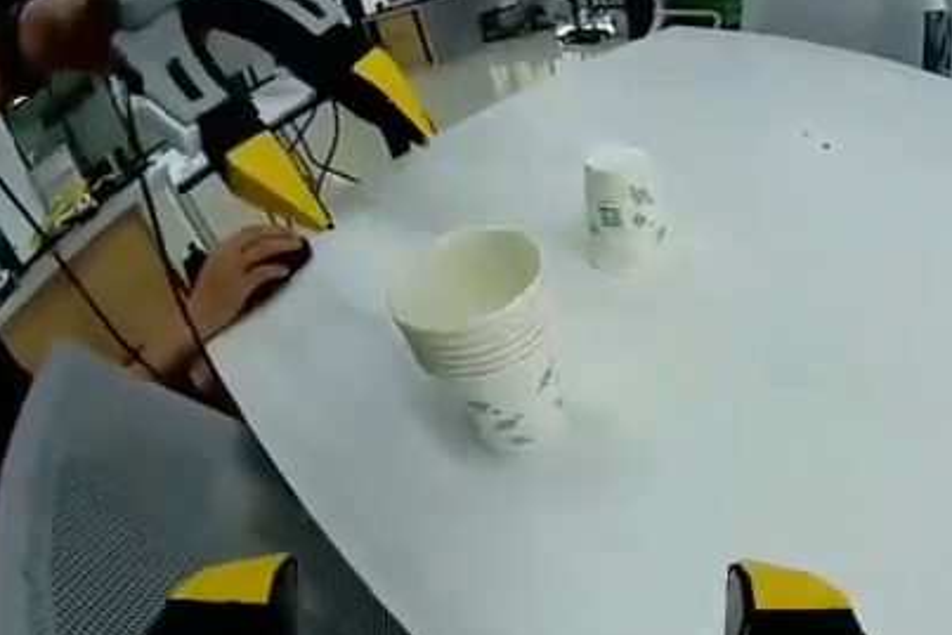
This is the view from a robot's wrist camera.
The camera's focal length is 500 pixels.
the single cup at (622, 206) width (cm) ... 5.2
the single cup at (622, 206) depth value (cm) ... 33.7
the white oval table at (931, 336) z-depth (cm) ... 25.2
